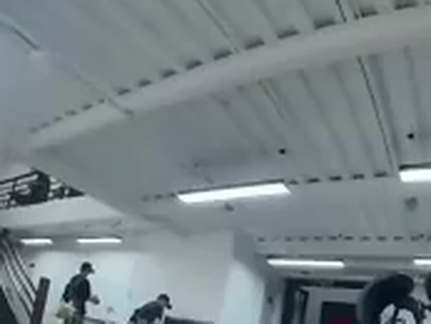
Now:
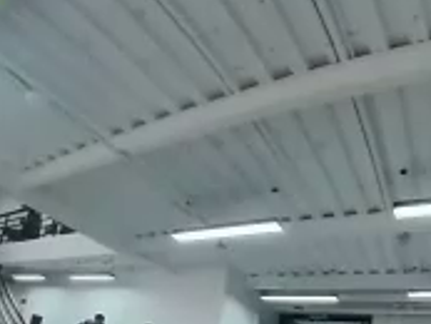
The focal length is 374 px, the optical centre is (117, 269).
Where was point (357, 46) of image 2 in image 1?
[363, 6]
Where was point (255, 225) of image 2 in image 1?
[262, 187]
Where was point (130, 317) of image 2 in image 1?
[138, 280]
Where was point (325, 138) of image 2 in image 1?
[332, 99]
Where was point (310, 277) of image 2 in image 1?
[317, 242]
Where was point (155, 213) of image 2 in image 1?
[162, 174]
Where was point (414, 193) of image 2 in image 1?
[422, 157]
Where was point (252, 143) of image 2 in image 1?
[259, 103]
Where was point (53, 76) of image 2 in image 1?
[58, 36]
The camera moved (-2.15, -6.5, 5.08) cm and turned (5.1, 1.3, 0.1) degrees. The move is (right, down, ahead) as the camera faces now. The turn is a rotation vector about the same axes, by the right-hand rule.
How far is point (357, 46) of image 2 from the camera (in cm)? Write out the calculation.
Match in image 1: (363, 6)
Lens distortion: too large to triangulate
Depth by eye ≈ 178.2 cm
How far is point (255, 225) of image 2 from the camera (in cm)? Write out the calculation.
Match in image 1: (262, 187)
Lens distortion: too large to triangulate
Depth by eye ≈ 344.0 cm
